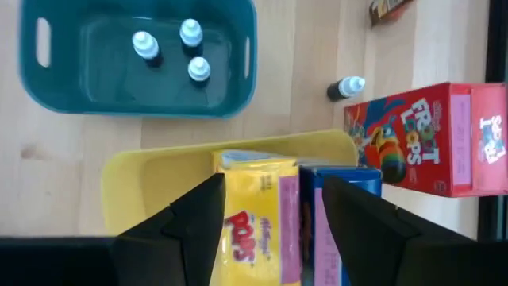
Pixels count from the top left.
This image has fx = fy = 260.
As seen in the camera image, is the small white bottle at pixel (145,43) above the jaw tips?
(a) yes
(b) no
a
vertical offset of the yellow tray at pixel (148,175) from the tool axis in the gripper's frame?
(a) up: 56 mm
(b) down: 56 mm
b
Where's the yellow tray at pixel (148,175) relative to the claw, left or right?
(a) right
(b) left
b
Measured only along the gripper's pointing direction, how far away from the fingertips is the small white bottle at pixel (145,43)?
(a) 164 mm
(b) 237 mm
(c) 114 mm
c
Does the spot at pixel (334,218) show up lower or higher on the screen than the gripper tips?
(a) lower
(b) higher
a
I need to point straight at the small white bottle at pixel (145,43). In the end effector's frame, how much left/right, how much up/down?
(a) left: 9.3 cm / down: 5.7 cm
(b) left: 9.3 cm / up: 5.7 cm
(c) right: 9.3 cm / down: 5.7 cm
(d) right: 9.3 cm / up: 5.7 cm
b
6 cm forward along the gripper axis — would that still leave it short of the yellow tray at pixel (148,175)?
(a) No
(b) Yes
b
